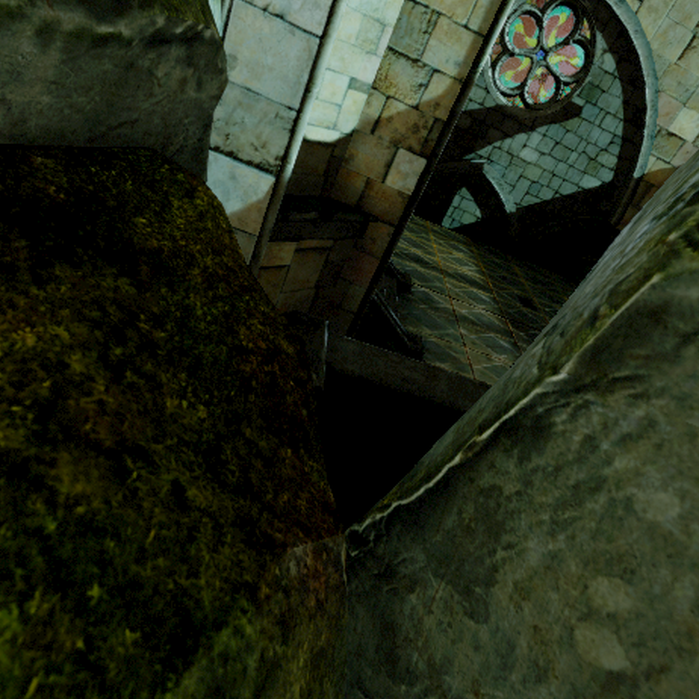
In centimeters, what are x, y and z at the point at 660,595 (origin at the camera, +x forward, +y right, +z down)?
(75, 50, 39)

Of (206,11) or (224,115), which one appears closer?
(206,11)

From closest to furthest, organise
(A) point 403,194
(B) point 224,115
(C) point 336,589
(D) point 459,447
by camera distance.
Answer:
(C) point 336,589 → (D) point 459,447 → (B) point 224,115 → (A) point 403,194

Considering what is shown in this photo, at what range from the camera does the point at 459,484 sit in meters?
1.13

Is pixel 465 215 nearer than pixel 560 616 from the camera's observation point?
No

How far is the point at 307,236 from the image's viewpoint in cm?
498

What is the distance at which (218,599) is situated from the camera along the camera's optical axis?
783 millimetres

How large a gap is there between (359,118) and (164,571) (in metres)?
4.94

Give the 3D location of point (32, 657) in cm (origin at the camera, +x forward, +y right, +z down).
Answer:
(59, -35, 34)

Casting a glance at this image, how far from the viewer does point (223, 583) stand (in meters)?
0.80

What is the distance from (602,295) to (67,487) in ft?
3.11

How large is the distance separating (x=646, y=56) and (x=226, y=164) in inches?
506

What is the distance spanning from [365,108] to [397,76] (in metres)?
0.43

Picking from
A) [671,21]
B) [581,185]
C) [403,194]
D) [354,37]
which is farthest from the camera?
[581,185]

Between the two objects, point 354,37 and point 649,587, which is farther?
point 354,37

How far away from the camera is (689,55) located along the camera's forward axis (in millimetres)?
11376

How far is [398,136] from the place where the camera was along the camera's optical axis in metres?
4.95

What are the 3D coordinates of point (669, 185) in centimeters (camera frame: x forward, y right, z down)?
(136, 97, -50)

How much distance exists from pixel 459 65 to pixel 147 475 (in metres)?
4.98

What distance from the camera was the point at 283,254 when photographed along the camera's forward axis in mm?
5006

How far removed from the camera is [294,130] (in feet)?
12.4

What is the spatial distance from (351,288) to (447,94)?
2.43 meters

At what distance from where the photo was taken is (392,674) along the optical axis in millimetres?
1369
